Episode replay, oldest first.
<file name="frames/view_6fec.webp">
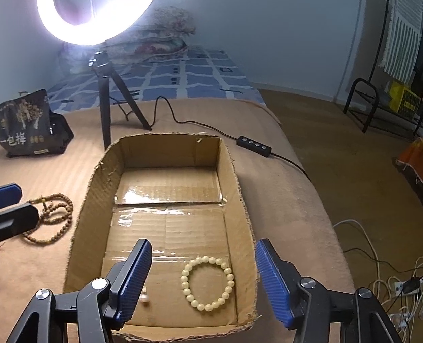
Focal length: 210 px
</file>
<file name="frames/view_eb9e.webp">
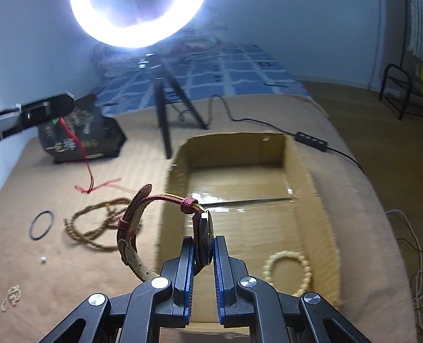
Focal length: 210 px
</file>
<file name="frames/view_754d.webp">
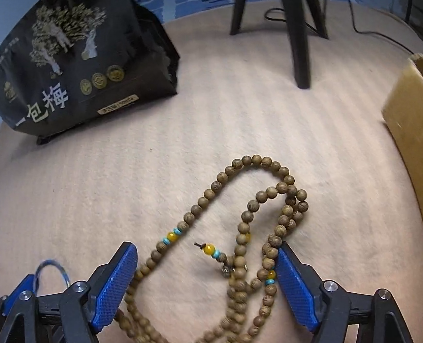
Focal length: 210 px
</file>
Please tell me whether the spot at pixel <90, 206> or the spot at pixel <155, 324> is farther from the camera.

spot at pixel <90, 206>

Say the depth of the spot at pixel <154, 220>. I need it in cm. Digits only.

13

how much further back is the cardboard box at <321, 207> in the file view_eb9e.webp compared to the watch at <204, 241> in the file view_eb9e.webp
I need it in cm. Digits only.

10

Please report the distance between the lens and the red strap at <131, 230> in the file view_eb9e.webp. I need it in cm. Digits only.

13

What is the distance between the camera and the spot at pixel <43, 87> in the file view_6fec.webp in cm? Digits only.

74

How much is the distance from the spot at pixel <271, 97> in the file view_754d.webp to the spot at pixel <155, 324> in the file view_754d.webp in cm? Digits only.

19

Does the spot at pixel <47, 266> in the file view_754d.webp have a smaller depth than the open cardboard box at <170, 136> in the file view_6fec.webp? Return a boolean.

true

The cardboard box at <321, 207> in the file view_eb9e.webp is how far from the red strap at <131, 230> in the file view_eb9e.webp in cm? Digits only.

19

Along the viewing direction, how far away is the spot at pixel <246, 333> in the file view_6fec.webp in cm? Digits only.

17

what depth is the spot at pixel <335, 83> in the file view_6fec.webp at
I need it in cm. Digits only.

156

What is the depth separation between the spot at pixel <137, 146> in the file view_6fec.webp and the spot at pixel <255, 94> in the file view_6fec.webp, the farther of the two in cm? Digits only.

35

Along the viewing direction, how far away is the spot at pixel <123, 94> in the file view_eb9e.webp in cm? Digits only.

74

